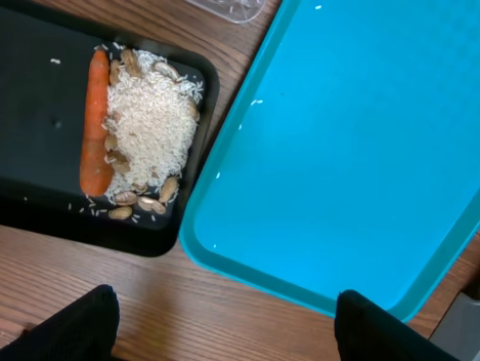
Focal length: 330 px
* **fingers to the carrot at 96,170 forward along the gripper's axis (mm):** 197
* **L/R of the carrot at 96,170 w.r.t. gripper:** left
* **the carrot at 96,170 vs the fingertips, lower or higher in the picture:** higher
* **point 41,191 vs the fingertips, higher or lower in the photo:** higher
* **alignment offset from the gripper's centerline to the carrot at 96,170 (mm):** left: 115; down: 45
